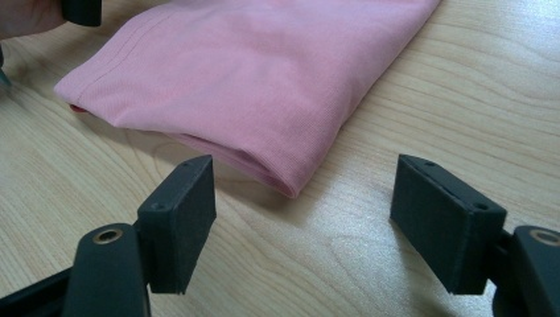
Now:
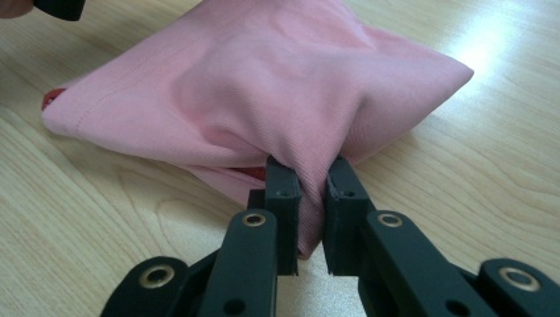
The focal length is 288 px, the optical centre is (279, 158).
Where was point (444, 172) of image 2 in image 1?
[445, 66]
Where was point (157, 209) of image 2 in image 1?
[154, 153]
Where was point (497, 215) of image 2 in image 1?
[513, 100]
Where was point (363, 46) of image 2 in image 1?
out of view
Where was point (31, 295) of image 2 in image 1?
[67, 226]
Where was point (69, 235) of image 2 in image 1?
[91, 183]
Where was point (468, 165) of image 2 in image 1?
[478, 53]
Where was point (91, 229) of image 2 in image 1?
[106, 176]
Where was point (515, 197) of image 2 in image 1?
[544, 74]
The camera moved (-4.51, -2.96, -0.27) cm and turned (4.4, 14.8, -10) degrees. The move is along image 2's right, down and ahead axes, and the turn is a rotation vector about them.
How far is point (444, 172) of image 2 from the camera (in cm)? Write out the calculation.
Same point in image 1: (445, 66)
Lens distortion: small
Without the rotation = (445, 66) rotated by (-4.4, -14.8, 10) degrees = (365, 119)
Shift in x = 365 - 444 = -79 px
Pixels from centre = 365 - 279 = 86 px
Depth = (focal length * move right - pixels from centre * move ahead) / shift = (288 * (-4.51) - 86 * (-0.27)) / (-79) = (-1298.88 - (-23.22)) / (-79) = -1275.66 / (-79) = 16.1 cm
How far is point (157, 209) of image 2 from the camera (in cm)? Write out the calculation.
Same point in image 1: (154, 153)
Lens distortion: small
Without the rotation = (154, 153) rotated by (-4.4, -14.8, 10) degrees = (54, 144)
Shift in x = 54 - 157 = -103 px
Pixels from centre = 54 - 279 = -225 px
Depth = (focal length * move right - pixels from centre * move ahead) / shift = (288 * (-4.51) - (-225) * (-0.27)) / (-103) = (-1298.88 - 60.75) / (-103) = -1359.63 / (-103) = 13.2 cm
